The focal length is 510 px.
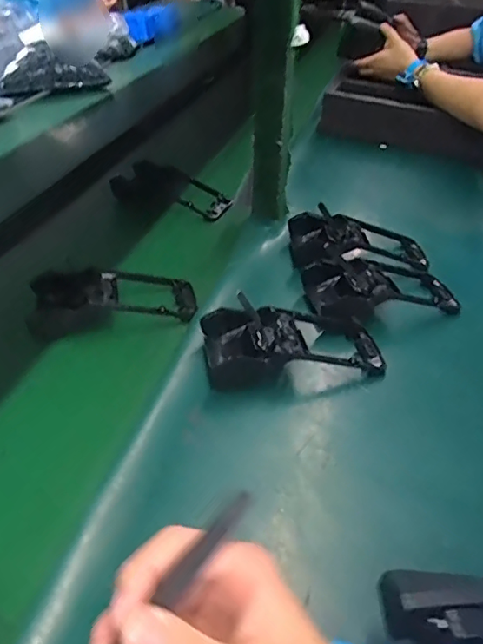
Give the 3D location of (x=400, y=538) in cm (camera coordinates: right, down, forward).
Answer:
(12.3, 16.7, 39.4)

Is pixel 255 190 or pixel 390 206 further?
pixel 390 206

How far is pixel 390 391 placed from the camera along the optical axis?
52.3cm

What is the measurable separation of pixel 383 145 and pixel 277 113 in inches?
18.16

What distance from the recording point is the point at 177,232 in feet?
2.305

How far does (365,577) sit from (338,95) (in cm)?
91.3

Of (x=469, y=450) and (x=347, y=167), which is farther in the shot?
(x=347, y=167)

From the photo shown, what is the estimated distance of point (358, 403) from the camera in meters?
0.502

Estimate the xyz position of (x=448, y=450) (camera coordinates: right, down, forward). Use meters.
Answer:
(0.188, 0.116, 0.464)

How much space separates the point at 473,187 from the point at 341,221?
38.7 cm

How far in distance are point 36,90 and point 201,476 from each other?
45.03 inches

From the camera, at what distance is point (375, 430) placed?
47.7 cm

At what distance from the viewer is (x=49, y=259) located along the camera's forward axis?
0.953 m

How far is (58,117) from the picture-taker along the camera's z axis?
125.4 cm

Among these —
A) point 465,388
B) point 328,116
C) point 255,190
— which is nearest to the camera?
point 465,388

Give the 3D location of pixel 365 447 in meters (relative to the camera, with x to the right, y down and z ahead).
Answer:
(0.111, 0.113, 0.459)

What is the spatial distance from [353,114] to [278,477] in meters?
0.836

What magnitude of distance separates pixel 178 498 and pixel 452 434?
0.860ft

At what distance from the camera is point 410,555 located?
38.3cm

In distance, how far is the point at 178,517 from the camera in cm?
38.3

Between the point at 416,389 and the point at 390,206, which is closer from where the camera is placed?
the point at 416,389

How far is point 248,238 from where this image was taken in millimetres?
718

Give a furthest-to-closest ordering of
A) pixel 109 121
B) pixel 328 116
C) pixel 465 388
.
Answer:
pixel 109 121 → pixel 328 116 → pixel 465 388
